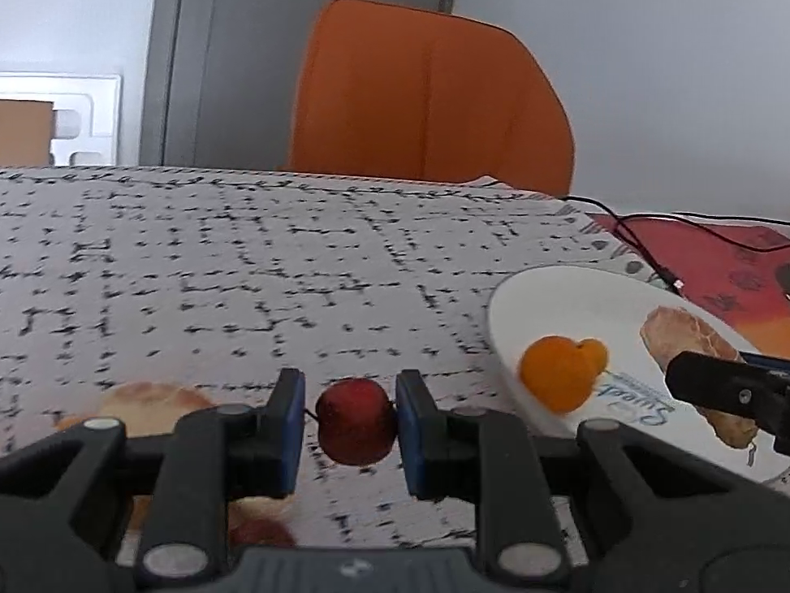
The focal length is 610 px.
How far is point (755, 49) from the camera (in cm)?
83.3
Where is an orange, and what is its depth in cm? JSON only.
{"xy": [555, 366], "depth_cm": 28.9}
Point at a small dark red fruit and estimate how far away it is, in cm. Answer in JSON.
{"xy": [357, 417], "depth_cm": 12.8}
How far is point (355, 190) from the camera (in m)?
0.543
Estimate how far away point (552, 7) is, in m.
1.342
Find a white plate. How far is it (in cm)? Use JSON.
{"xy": [551, 300], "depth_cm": 36.9}
